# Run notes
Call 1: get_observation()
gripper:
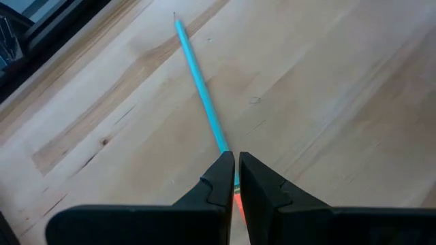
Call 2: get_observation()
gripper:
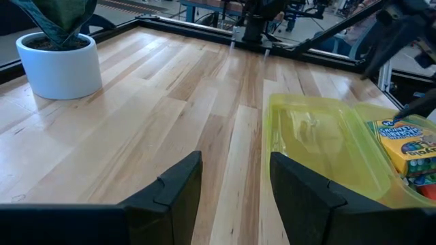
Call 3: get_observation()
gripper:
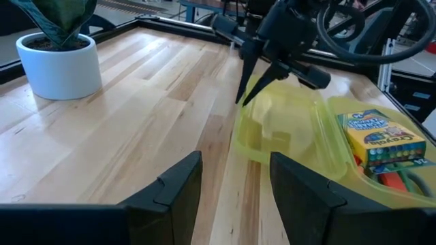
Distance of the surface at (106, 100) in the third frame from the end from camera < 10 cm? nope
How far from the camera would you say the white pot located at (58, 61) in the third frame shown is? approx. 29.6 cm
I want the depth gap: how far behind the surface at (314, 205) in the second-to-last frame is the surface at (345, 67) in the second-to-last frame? approx. 59.9 cm
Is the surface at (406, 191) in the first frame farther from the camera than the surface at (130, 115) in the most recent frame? nope
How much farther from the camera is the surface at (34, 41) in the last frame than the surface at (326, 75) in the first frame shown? 13.9 cm
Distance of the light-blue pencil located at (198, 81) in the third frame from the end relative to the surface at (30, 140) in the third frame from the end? approx. 16.5 cm
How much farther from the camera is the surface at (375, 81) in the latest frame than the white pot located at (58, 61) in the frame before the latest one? 32.2 cm
